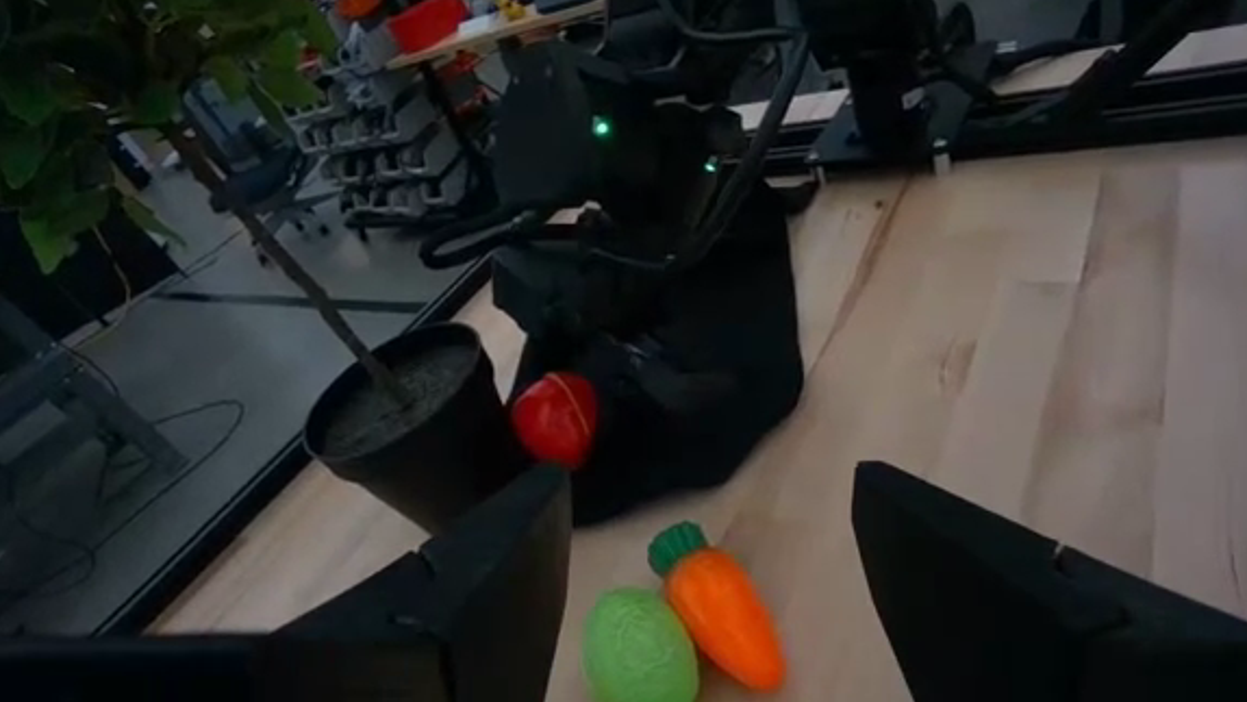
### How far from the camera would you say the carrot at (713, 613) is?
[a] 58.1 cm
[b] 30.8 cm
b

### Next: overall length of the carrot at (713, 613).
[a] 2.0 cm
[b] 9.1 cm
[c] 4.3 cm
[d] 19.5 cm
b

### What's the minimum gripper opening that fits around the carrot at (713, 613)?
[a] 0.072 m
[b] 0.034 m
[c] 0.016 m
b

